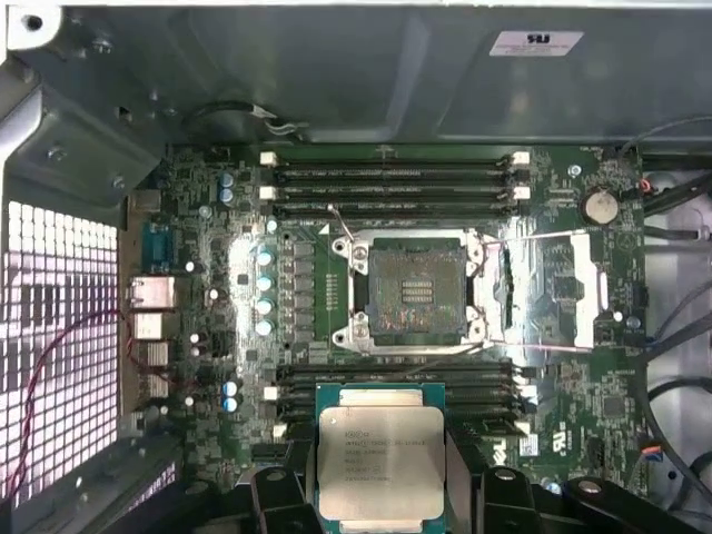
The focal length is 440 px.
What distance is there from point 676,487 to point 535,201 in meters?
0.207

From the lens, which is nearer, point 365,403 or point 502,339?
point 365,403

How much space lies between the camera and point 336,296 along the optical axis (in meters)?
0.270

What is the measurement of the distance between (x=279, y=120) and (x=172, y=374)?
15.9 centimetres

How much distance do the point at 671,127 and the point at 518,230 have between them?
9.6cm

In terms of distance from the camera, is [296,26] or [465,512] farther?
[296,26]

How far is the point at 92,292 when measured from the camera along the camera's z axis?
20.9 centimetres

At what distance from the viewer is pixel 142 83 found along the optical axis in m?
0.188

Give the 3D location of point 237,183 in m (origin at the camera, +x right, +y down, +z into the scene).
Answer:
(-0.073, -0.055, 0.271)

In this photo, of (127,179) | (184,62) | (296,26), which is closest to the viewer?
(296,26)

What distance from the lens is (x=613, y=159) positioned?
27.5cm

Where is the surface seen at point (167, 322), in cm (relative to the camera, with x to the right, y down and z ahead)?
(-10.6, 2.8, 24.7)

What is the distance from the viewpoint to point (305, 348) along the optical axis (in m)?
0.269

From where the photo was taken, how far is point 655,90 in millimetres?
200

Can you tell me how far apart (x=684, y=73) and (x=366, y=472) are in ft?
0.669

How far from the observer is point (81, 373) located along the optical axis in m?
0.198

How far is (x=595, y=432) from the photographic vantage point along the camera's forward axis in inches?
10.65
